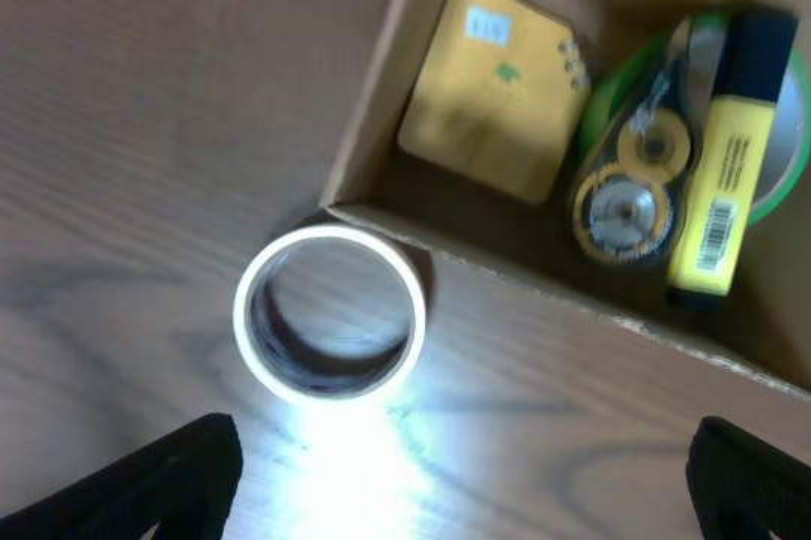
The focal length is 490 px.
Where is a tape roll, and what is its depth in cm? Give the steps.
Location: (301, 383)
Opposite edges: (233, 314), (425, 314)
Size in the image = 425 - 233 = 192 px
Physical size ≈ 8.9 cm
Distance from the camera = focal length × physical size / size in the image = 490 × 8.9 / 192 = 22.7 cm
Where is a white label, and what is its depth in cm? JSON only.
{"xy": [488, 24], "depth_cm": 22.6}
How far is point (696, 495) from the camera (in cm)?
9.3
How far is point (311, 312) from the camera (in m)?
0.25
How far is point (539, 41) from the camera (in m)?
0.23
